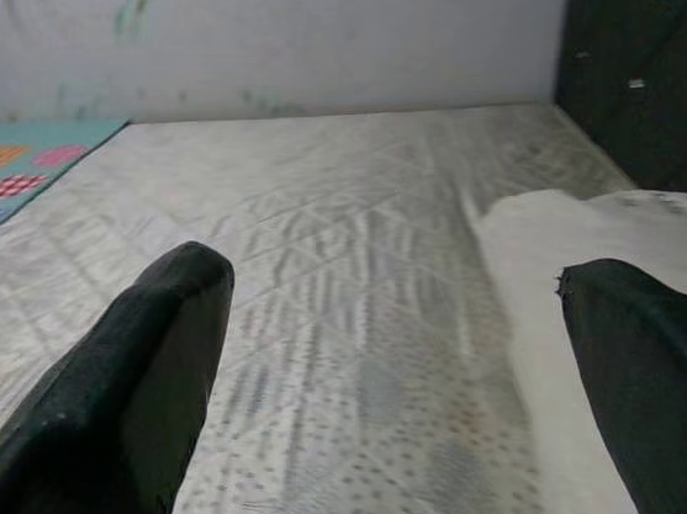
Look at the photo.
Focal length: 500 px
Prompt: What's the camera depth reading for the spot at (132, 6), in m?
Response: The scene depth at the spot at (132, 6) is 1.314 m.

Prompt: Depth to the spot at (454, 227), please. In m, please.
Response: From the viewpoint of this photo, the spot at (454, 227) is 0.863 m away.

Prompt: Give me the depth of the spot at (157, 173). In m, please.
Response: The spot at (157, 173) sits 1.155 m from the camera.

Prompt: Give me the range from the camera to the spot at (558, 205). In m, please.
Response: From the lens, the spot at (558, 205) is about 0.641 m away.

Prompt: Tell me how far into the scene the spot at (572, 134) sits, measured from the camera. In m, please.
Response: The camera is separated from the spot at (572, 134) by 1.138 m.

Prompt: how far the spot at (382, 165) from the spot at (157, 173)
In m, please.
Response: The estimated distance from the spot at (157, 173) to the spot at (382, 165) is 0.516 m.

